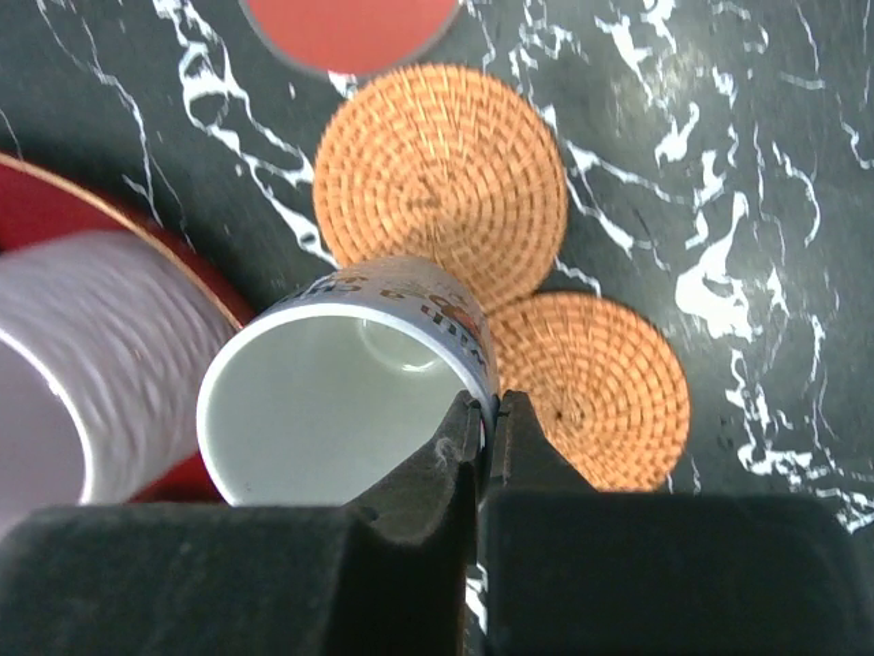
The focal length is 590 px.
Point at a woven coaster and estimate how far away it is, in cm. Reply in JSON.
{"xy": [440, 187], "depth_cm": 22.8}
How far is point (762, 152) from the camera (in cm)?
21.9
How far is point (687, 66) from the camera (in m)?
0.211
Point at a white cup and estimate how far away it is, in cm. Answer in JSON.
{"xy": [332, 383], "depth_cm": 17.6}
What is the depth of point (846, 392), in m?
0.247
